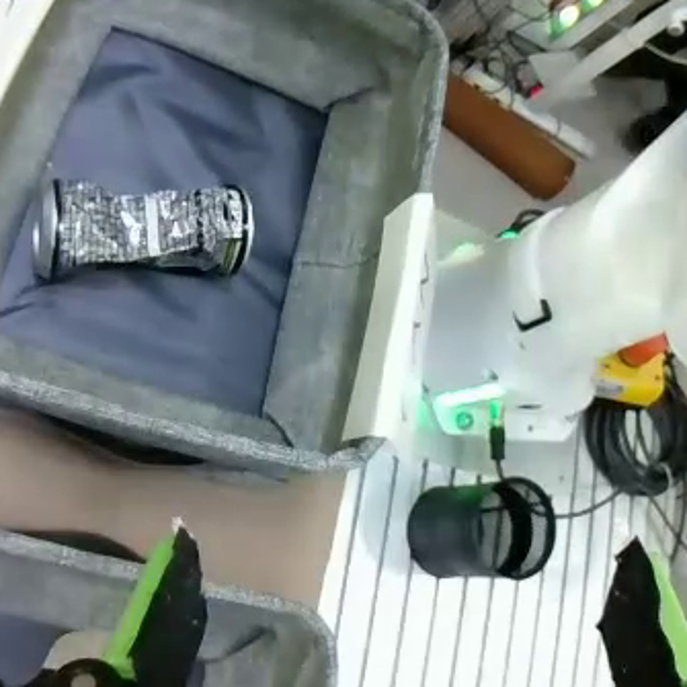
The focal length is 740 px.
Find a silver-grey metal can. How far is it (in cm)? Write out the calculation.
Location: (197, 230)
Edge pixels: (33, 230), (253, 230)
Apparent size = 253 - 33 = 220 px
Actual size ≈ 13.3 cm
Distance from the camera = focal length * actual size / apparent size = 740 * 13.3 / 220 = 44.7 cm
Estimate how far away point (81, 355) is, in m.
0.40
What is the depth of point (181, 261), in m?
0.43
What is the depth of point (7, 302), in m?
0.39
